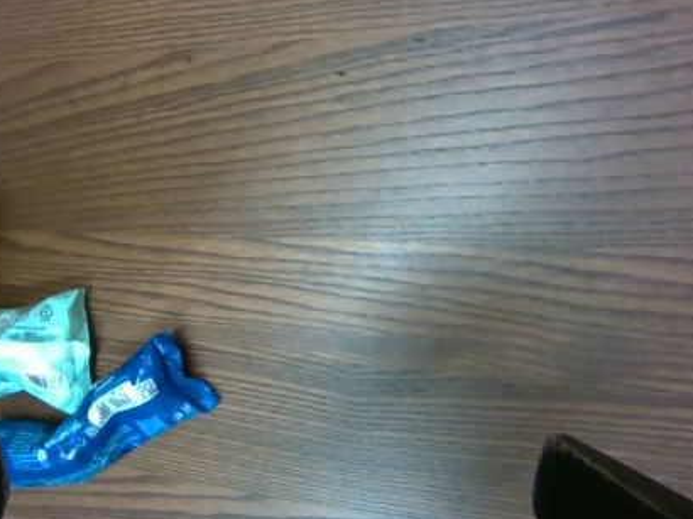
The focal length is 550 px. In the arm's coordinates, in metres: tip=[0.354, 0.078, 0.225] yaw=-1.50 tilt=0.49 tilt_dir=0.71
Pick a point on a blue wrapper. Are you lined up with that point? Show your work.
Blue wrapper: at (146, 398)
Spot straight below the gripper: (391, 304)
Gap right in the picture ≈ -0.143 m
Gap up in the picture ≈ -0.059 m
Picture right, in the arm's axes = (cos(yaw), sin(yaw)) = (cos(-1.50), sin(-1.50)) = (0.071, -0.997)
Picture up, in the arm's axes = (-sin(yaw), cos(yaw)) = (0.997, 0.071)
Move = gap right · picture right + gap up · picture up = -0.143 · (0.071, -0.997) + (-0.059) · (0.997, 0.071) = (-0.069, 0.138) m
Goal = tip + move = (0.354, 0.078) + (-0.069, 0.138) = (0.285, 0.216) m
Length of the move = √((-0.069)² + 0.138²) = 0.154 m
Lined up (within 0.02 m)? 0.154 ≥ 0.02, so no
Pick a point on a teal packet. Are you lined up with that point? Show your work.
Teal packet: at (22, 347)
Spot straight below the gripper: (391, 304)
Gap right in the picture ≈ -0.233 m
Gap up in the picture ≈ -0.034 m
Picture right, in the arm's axes = (cos(yaw), sin(yaw)) = (cos(-1.50), sin(-1.50)) = (0.071, -0.997)
Picture up, in the arm's axes = (-sin(yaw), cos(yaw)) = (0.997, 0.071)
Move = gap right · picture right + gap up · picture up = -0.233 · (0.071, -0.997) + (-0.034) · (0.997, 0.071) = (-0.050, 0.230) m
Goal = tip + move = (0.354, 0.078) + (-0.050, 0.230) = (0.304, 0.308) m
Length of the move = √((-0.050)² + 0.230²) = 0.235 m
Lined up (within 0.02 m)? 0.235 ≥ 0.02, so no
